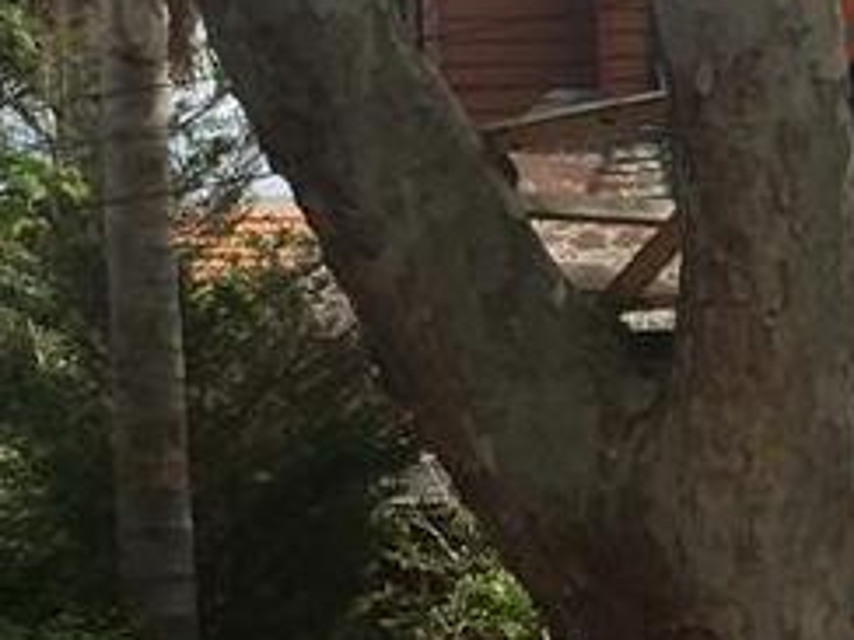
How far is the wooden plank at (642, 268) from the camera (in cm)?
925.0
